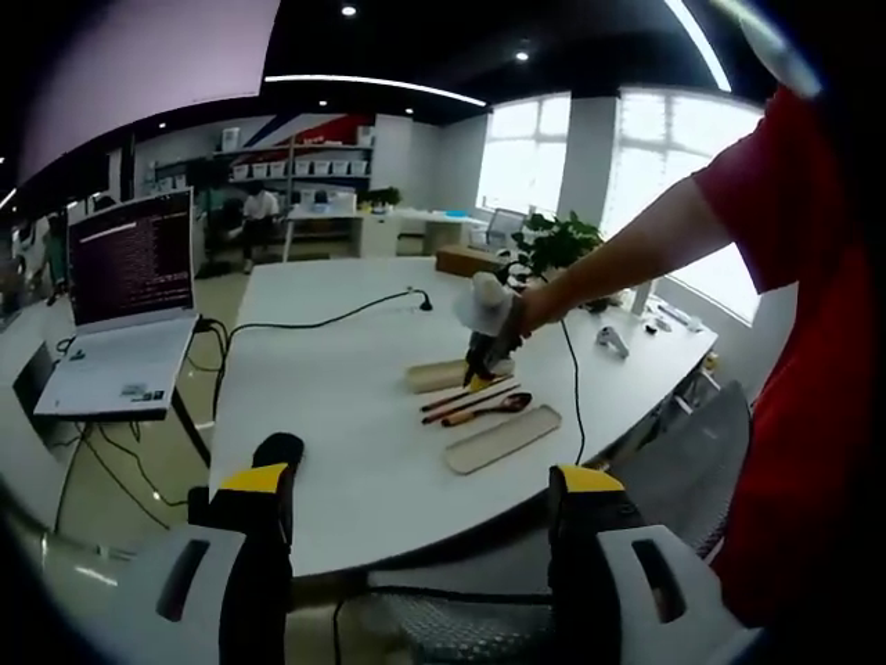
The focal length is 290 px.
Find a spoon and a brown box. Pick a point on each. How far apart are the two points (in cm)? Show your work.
Spoon: at (515, 402), depth ≈ 52.2 cm
Brown box: at (457, 259), depth ≈ 119.9 cm
Offset in the image plane ≈ 44.6 cm
Depth offset = 119.9 − 52.2 = 67.7 cm
Total distance = √(offset in the image plane² + depth offset²) = √(44.6² + 67.7²) = 81.1 cm
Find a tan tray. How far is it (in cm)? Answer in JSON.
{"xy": [472, 453], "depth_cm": 41.0}
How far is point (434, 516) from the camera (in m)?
0.314
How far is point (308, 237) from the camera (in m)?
3.870
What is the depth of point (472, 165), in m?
4.426
